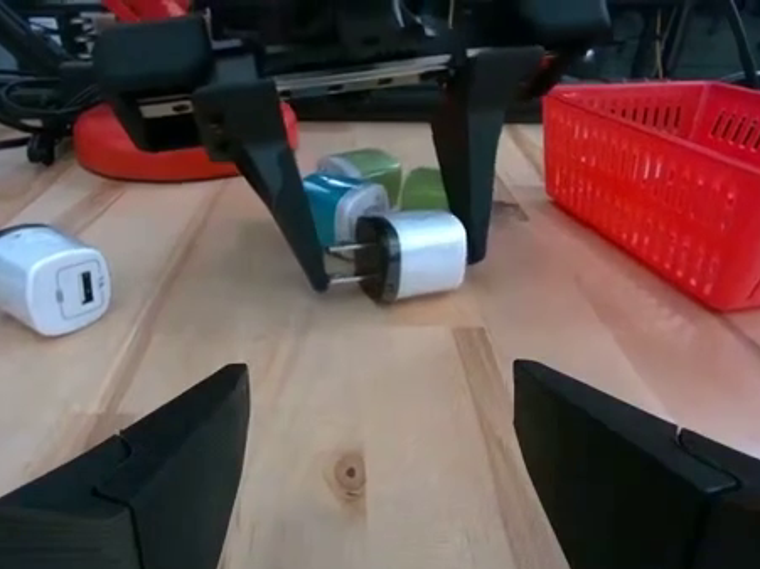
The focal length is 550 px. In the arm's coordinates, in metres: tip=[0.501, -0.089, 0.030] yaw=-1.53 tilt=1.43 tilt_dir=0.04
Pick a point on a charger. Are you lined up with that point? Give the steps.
Charger: at (415, 253)
Going straight down, the gripper lands at: (388, 521)
Error right in the image ≈ 0.016 m
Error up in the image ≈ 0.093 m
Image right, in the arm's axes = (cos(yaw), sin(yaw)) = (cos(-1.53), sin(-1.53)) = (0.041, -0.999)
Image up, in the arm's axes = (-sin(yaw), cos(yaw)) = (0.999, 0.041)
Move = error right · image right + error up · image up = 0.016 · (0.041, -0.999) + 0.093 · (0.999, 0.041) = (0.094, -0.012) m
Target = tip + move = (0.501, -0.089) + (0.094, -0.012) = (0.595, -0.101) m
Distance to move = √(0.094² + (-0.012)²) = 0.095 m
Lined up (within 0.02 m)? 0.095 ≥ 0.02, so no
